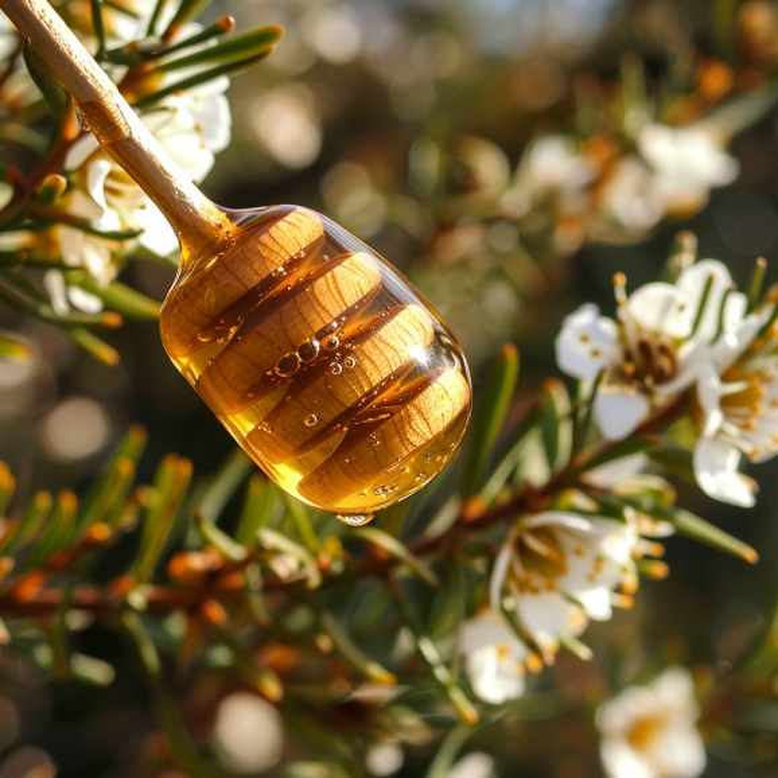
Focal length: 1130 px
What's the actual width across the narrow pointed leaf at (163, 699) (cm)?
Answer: 0.3 centimeters
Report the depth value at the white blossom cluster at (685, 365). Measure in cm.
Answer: 14.4 centimeters
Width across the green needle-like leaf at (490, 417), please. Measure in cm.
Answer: 0.4 centimeters
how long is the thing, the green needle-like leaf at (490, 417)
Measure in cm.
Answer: 2.2 centimeters
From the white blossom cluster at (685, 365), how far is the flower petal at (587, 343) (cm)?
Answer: 1.3 centimeters
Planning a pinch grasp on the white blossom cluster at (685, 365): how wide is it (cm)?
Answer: 3.0 centimeters
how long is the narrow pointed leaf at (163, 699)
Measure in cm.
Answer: 2.6 centimeters
